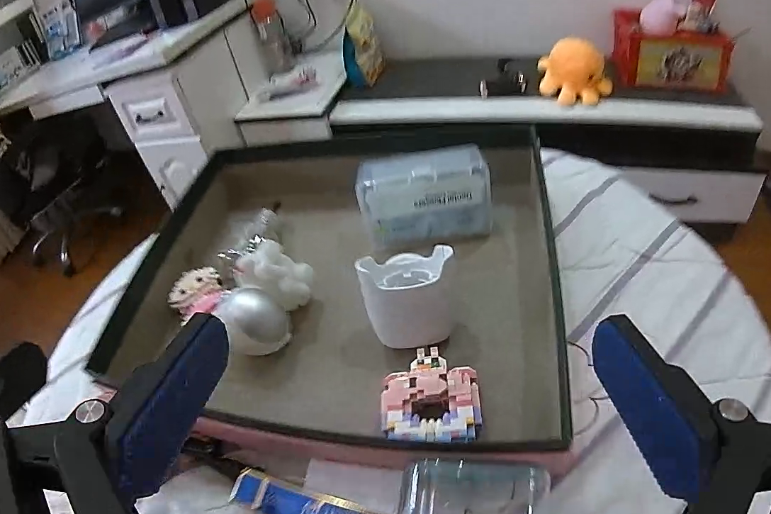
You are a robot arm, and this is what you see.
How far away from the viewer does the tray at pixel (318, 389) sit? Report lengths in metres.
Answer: The depth is 0.242 metres.
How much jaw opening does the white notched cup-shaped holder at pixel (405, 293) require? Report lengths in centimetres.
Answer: 4.9 centimetres
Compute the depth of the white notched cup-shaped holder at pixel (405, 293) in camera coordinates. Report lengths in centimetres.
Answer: It's 23.1 centimetres away.
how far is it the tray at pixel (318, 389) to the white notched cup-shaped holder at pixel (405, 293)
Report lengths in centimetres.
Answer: They're about 8.4 centimetres apart.
